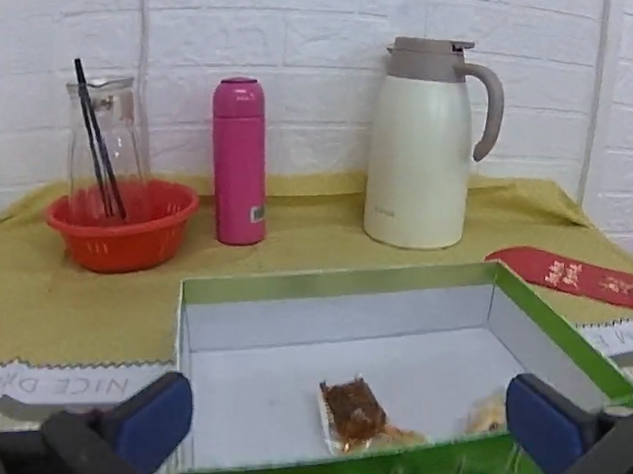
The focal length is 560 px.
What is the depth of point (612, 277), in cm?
64.6
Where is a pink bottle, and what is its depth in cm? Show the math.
Pixel: (238, 103)
Edge pixels: (239, 77), (239, 245)
Size in the image = 245 - 77 = 168 px
True size: about 20.4 cm
Depth = focal length * true size / size in the image = 560 * 20.4 / 168 = 68.0 cm
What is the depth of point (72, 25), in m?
0.613
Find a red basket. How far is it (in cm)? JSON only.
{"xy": [143, 245], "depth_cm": 57.2}
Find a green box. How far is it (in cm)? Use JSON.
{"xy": [439, 340], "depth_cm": 49.9}
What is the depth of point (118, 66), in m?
0.650
